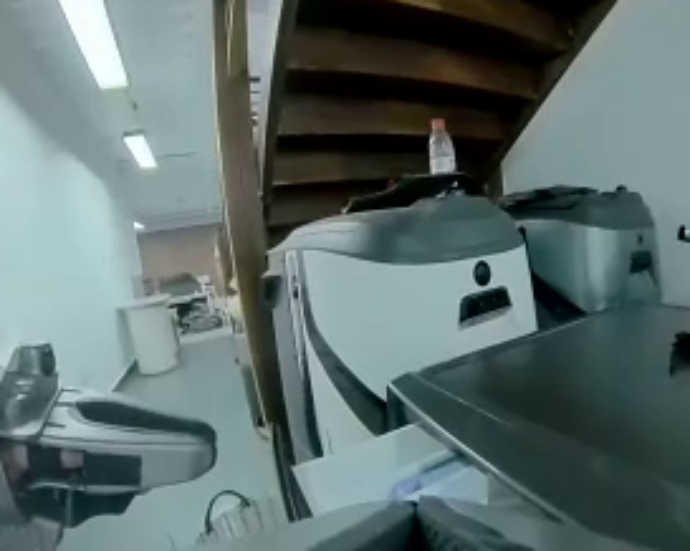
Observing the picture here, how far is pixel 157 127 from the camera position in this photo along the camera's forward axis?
3752 millimetres

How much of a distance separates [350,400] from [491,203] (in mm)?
526

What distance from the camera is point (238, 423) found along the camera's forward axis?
244.4cm

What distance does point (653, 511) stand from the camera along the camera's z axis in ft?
0.455

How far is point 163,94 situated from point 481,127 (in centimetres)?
273.8

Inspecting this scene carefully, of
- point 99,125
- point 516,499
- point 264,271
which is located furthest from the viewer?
point 99,125

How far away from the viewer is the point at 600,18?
1.193m

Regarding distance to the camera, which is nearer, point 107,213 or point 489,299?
point 489,299

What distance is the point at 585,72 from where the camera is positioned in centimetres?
132.7

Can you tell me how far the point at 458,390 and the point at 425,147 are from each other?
1.673 metres

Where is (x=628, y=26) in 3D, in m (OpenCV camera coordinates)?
(1.037, -1.015, 1.102)

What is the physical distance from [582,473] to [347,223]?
25.70 inches

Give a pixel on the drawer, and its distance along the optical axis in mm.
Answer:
[375, 473], 338 mm

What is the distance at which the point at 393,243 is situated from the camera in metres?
0.707

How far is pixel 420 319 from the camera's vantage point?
69.4cm

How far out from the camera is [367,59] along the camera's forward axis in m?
1.289

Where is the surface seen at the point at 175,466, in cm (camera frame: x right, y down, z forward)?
(-10.3, 10.8, 20.6)

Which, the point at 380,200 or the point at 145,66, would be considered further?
the point at 145,66
